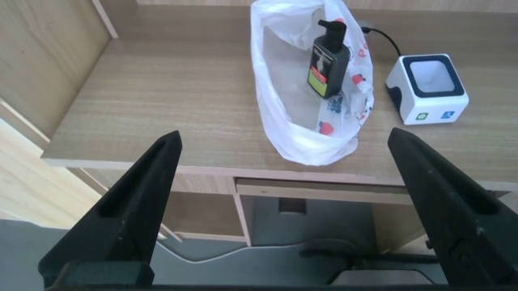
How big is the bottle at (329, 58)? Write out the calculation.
Actual size ≈ 12.8 cm
Edge pixels: (323, 97), (336, 21)
Size in pixels = √((336 − 323)² + (97 − 21)²) = 77 px
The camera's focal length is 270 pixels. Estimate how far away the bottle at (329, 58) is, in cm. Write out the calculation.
Depth = focal length × actual size / size in pixels = 270 × 12.8 / 77 = 44.9 cm
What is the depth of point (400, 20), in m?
0.631
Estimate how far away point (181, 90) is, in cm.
50.4
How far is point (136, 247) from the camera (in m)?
0.084
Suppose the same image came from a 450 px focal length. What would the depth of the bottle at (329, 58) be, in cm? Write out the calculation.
Depth = focal length × actual size / size in pixels = 450 × 12.8 / 77 = 74.8 cm
